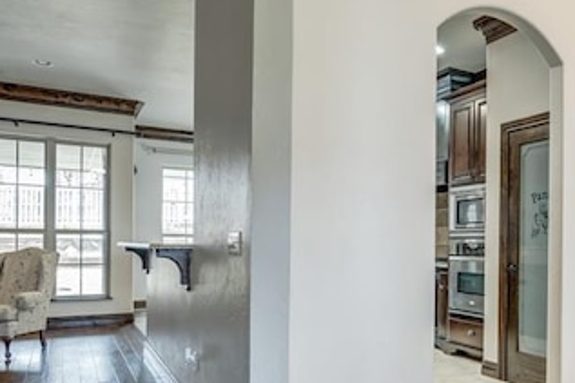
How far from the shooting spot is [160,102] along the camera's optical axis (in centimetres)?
809

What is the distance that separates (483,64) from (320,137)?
3.61 metres

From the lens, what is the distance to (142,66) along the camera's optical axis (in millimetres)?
6589

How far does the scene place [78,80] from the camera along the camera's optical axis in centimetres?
731

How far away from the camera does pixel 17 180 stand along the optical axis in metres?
7.70

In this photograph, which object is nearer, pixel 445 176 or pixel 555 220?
pixel 555 220

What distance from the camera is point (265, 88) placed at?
2476 mm

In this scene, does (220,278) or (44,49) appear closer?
(220,278)

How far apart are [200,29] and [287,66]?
1367mm

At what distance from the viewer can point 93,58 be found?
6.45 metres

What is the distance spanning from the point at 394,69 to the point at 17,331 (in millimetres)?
4814

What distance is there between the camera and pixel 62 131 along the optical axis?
25.8 ft

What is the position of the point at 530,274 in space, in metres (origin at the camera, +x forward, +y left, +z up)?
(3.93, -1.90, -0.65)

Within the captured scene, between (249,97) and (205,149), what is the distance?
926 mm

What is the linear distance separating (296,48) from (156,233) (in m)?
7.60

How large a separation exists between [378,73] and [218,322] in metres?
1.51

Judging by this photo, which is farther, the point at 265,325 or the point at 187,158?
the point at 187,158

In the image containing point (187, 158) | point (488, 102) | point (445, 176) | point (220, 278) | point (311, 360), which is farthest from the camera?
point (187, 158)

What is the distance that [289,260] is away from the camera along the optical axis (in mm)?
2378

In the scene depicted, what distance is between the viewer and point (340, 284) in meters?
2.44

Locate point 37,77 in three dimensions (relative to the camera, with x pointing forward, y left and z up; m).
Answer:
(7.27, 2.81, 1.29)

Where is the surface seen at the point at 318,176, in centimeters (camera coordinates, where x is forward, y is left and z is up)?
(244, -15, 6)

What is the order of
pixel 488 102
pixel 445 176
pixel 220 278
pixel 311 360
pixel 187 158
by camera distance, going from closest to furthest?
pixel 311 360
pixel 220 278
pixel 488 102
pixel 445 176
pixel 187 158
